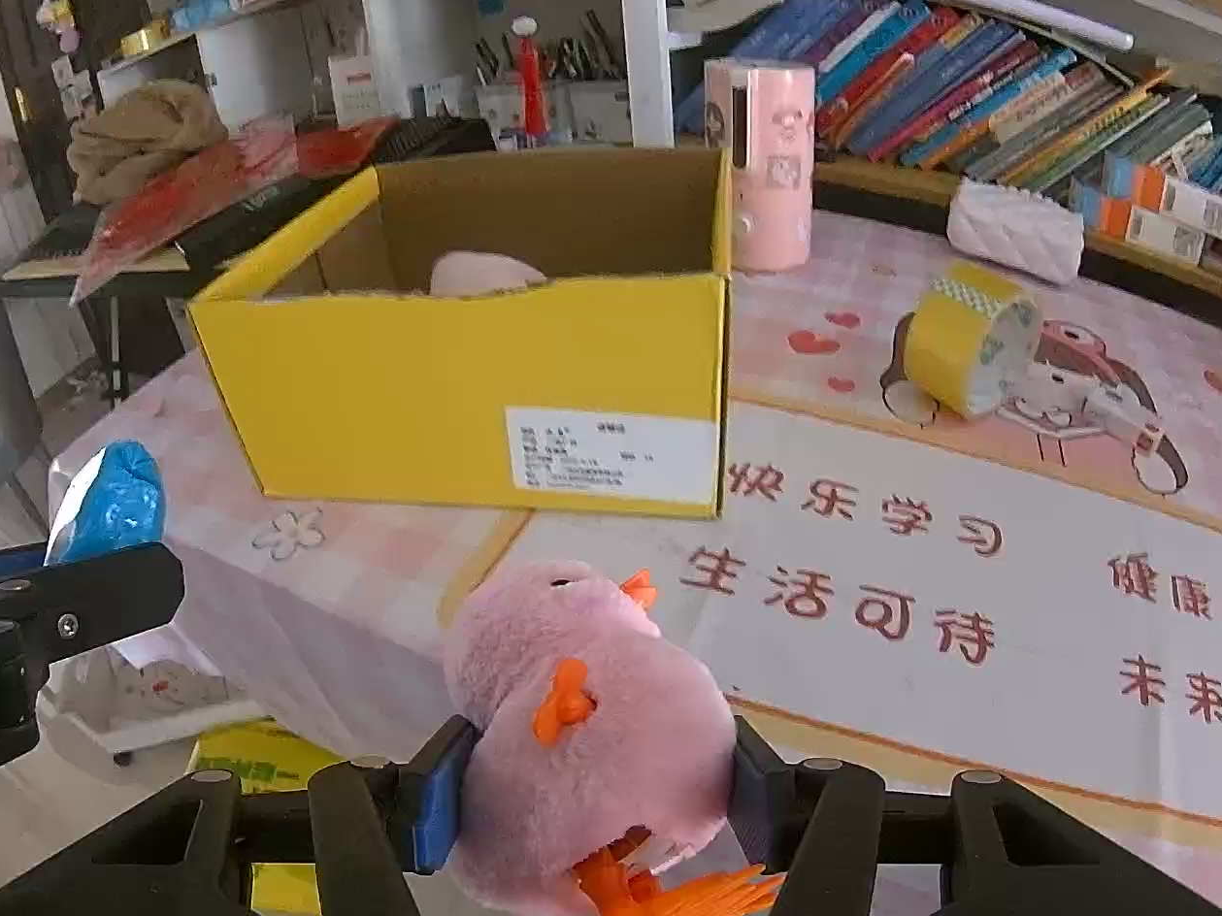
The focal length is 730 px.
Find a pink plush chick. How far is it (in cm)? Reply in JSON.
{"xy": [589, 730], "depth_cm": 11.1}
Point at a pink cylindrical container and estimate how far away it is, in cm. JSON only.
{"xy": [759, 167], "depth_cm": 46.3}
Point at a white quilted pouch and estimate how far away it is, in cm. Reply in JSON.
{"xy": [1016, 230], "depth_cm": 49.6}
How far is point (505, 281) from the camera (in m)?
0.334
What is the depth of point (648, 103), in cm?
64.3
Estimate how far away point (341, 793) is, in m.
0.087
